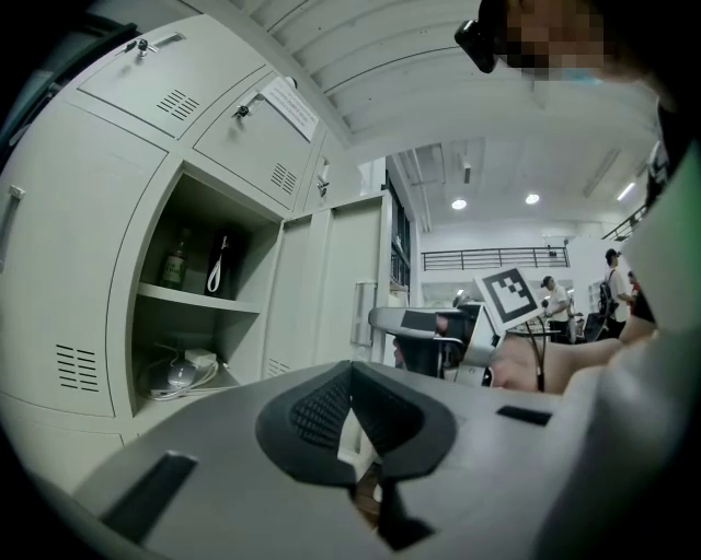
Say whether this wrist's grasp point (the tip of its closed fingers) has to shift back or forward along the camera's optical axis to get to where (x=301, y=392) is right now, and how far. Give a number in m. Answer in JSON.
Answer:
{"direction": "back", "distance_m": 0.046}

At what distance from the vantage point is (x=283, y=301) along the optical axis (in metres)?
0.32

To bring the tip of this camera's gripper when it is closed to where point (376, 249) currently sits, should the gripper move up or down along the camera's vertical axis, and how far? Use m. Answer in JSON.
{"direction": "up", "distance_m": 0.099}

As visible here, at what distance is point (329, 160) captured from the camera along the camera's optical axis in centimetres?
51.8

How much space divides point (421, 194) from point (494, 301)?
5589 mm

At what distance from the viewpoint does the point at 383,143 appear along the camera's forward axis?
1238mm

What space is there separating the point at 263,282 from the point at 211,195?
0.23m

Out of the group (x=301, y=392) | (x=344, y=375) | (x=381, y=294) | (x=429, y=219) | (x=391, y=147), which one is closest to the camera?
(x=301, y=392)

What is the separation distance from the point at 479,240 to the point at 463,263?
0.96 m

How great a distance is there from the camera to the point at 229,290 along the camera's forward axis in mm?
399

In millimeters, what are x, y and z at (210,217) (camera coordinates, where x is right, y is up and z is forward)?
(-381, 173, 362)

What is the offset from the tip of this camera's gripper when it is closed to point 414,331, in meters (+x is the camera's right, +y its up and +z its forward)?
(0.064, -0.004, 0.060)

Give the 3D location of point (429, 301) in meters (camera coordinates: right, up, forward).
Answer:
(2.925, -0.794, 5.626)

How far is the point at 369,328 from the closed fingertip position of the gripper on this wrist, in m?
0.12

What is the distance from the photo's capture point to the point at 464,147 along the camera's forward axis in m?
2.78

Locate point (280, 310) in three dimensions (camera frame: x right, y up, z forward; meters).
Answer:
(-0.139, -0.062, 0.320)

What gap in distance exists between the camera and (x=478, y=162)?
3.00 metres

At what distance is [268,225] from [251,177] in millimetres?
156

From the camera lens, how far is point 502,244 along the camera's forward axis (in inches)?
159.68

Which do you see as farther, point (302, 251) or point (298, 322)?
point (302, 251)

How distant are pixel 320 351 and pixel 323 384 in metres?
0.19

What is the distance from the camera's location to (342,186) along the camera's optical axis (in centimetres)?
59.1

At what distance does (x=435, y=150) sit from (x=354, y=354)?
486.7 centimetres

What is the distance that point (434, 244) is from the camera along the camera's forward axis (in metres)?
5.65

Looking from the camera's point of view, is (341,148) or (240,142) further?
(341,148)

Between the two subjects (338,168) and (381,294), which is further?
(338,168)

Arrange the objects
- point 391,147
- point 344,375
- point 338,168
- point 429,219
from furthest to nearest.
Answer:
point 429,219 → point 391,147 → point 338,168 → point 344,375
